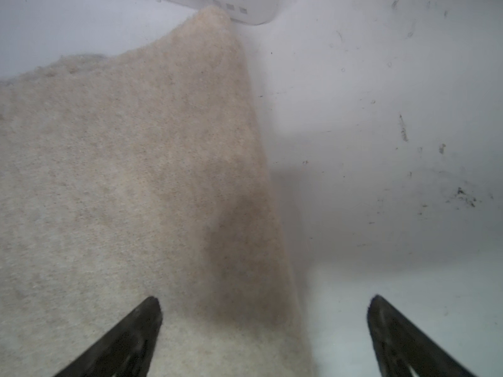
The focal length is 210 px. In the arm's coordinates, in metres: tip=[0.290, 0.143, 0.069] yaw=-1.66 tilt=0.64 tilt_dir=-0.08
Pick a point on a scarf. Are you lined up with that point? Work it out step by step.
Scarf: pixel (106, 179)
Spot straight below the gripper: (261, 278)
Gap right in the picture ≈ -0.105 m
Gap up in the picture ≈ 0.062 m
Picture right, in the arm's axes = (cos(yaw), sin(yaw)) = (cos(-1.66), sin(-1.66)) = (-0.089, -0.996)
Picture up, in the arm's axes = (-sin(yaw), cos(yaw)) = (0.996, -0.089)
Move = gap right · picture right + gap up · picture up = -0.105 · (-0.089, -0.996) + 0.062 · (0.996, -0.089) = (0.071, 0.099) m
Goal = tip + move = (0.290, 0.143) + (0.071, 0.099) = (0.361, 0.242) m
Length of the move = √(0.071² + 0.099²) = 0.122 m
Lined up (within 0.02 m)? 0.122 ≥ 0.02, so no
